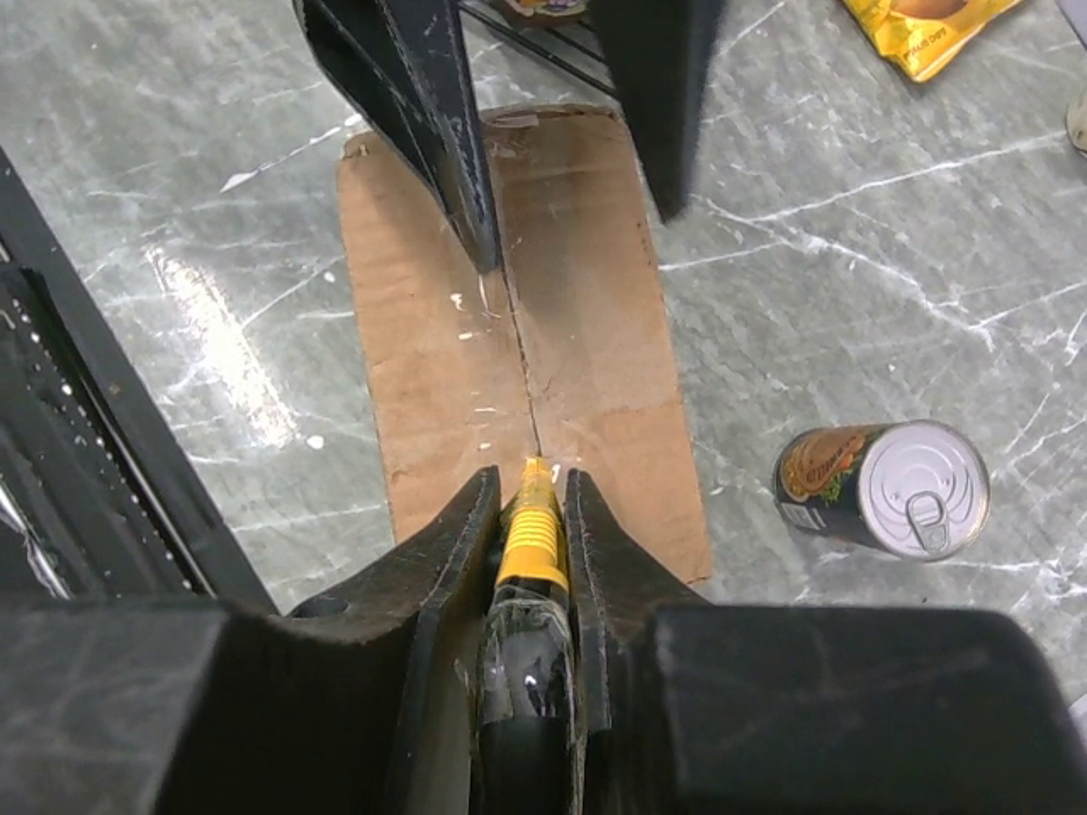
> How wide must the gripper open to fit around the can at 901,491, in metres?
0.065
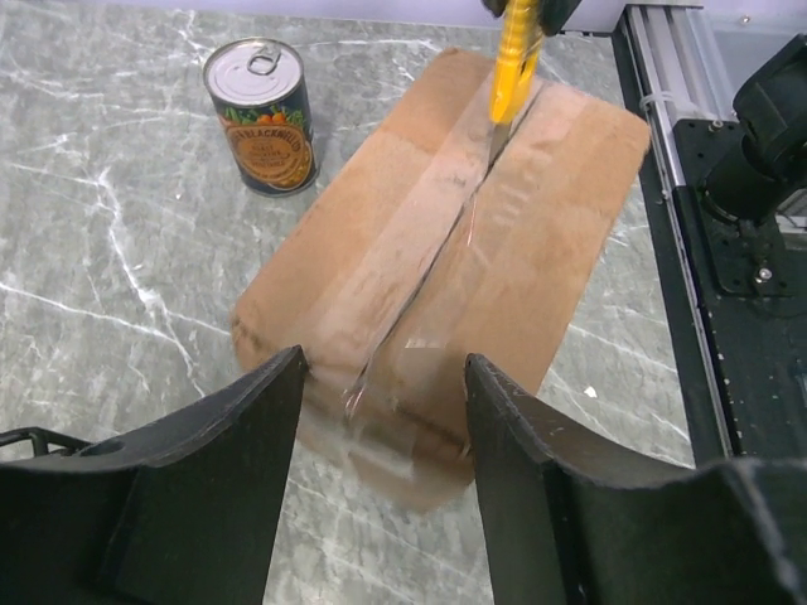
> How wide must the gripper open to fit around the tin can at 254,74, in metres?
0.067
